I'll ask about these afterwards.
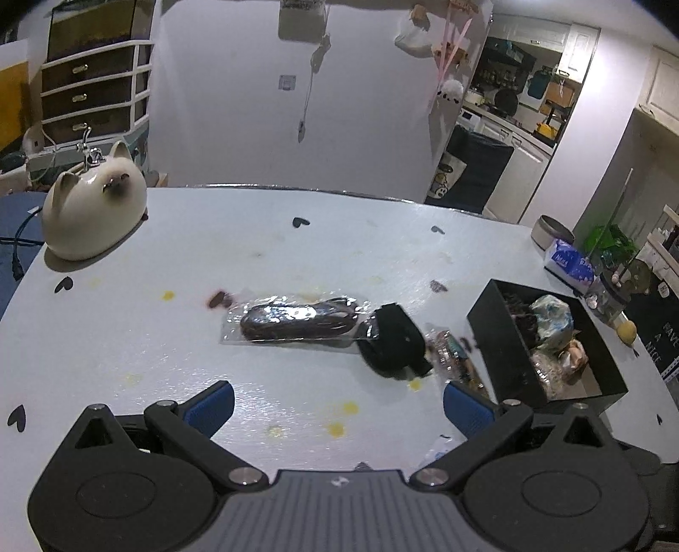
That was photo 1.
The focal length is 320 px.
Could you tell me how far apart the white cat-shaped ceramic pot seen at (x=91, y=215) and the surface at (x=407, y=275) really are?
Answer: approx. 0.433 meters
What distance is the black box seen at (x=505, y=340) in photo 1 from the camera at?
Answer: approx. 0.320 meters
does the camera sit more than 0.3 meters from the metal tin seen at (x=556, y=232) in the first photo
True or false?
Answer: true
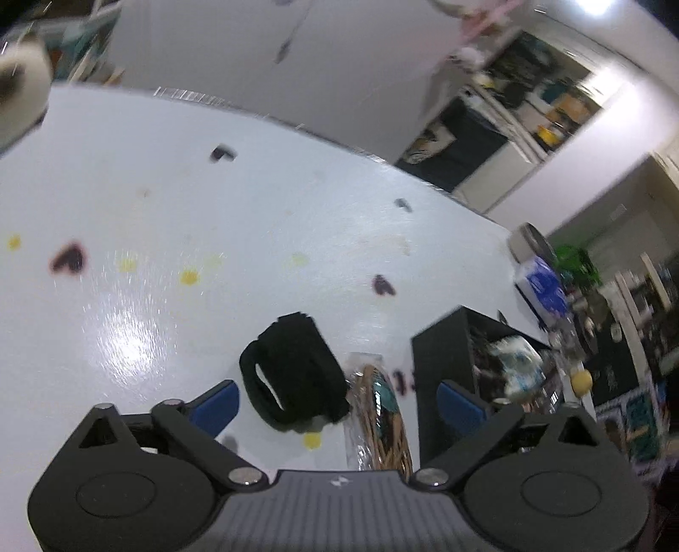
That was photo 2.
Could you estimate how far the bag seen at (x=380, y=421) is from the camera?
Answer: approx. 0.232 meters
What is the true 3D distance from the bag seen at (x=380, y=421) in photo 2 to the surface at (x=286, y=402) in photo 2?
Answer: approx. 0.080 meters
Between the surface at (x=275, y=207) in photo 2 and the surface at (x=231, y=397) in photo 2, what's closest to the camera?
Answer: the surface at (x=231, y=397) in photo 2
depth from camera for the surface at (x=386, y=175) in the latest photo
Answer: approx. 0.452 meters
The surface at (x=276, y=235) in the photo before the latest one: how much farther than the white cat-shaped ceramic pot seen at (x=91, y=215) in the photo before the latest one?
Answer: approx. 0.146 meters
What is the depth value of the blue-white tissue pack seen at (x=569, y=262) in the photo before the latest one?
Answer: approx. 0.542 meters
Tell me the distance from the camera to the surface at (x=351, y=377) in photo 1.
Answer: approx. 0.304 meters
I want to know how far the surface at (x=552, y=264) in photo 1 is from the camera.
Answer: approx. 0.561 meters
